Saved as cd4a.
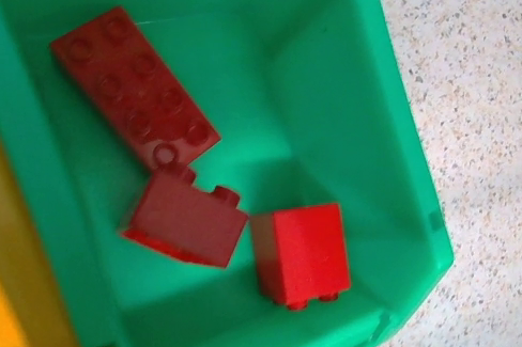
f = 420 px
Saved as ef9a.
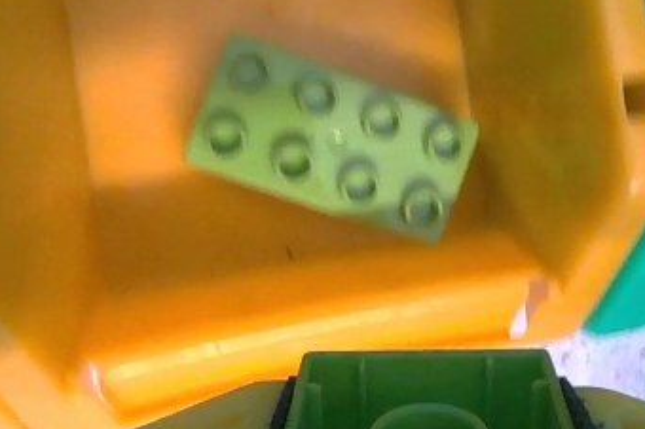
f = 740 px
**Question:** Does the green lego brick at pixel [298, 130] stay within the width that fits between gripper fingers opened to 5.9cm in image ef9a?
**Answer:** yep

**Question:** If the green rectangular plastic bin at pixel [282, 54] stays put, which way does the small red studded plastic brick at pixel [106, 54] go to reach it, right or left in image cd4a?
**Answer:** right

